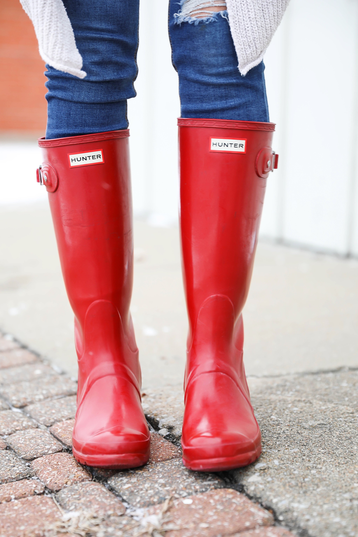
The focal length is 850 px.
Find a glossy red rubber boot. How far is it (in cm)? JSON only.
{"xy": [218, 282], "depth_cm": 118.0}
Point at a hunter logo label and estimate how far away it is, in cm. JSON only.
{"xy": [228, 145], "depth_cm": 115.3}
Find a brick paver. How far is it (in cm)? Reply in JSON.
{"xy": [161, 483], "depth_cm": 110.1}
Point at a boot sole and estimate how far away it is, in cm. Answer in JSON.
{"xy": [223, 462], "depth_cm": 109.4}
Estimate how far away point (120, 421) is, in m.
1.139
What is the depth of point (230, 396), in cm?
116.1
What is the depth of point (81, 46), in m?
1.138
